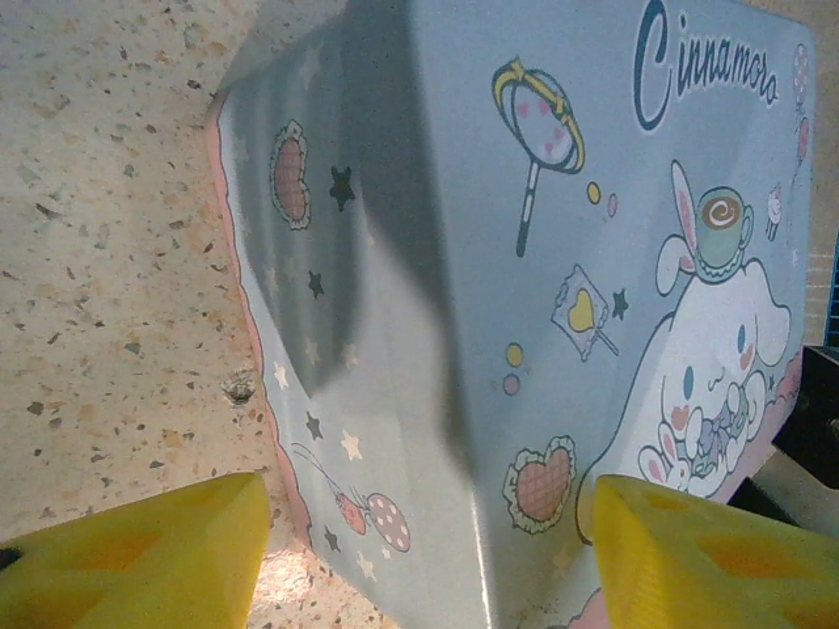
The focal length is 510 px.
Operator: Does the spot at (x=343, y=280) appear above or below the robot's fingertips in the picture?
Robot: above
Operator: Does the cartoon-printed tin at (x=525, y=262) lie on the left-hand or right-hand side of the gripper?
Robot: right
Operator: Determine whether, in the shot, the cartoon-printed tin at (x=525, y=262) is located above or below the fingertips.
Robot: above
